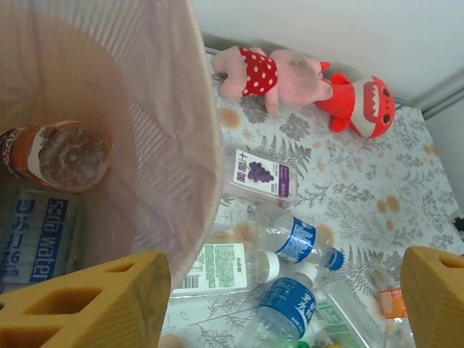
Ignoring left-right and up-down, how far ahead of the fingers along the gripper's axis is the bin at (176, 101), in centimetres? Return JSON.
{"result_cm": 10.9}
How far to the left or right of where the gripper is pointing is the brown bottle at (60, 157), in centimetres? Return JSON. Count right as positive.
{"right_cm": -17.0}
I need the approach-axis distance from the fingertips to the brown bottle at (60, 157). Report lengths in centimetres. Return JSON.
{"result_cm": 15.9}
In this wrist-cam shot, is the bin at (176, 101) right of the fingers? Return JSON.
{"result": false}
In the tool frame, what's the up-or-down component of the offset to the bin at (176, 101) from the tool axis, in centimetres? Return JSON. Count down as positive.
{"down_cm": -0.8}
